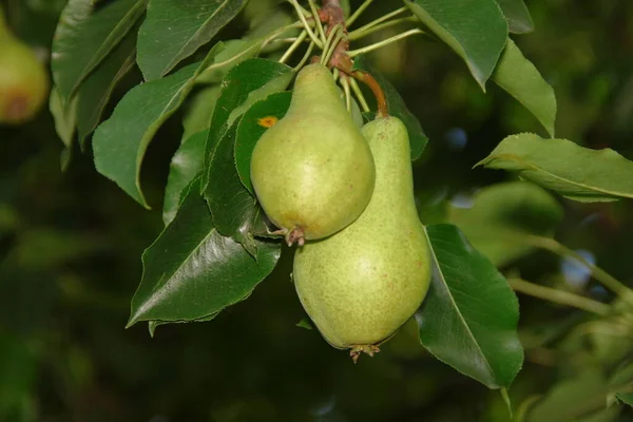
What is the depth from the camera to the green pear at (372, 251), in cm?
87.8
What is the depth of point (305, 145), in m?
0.850
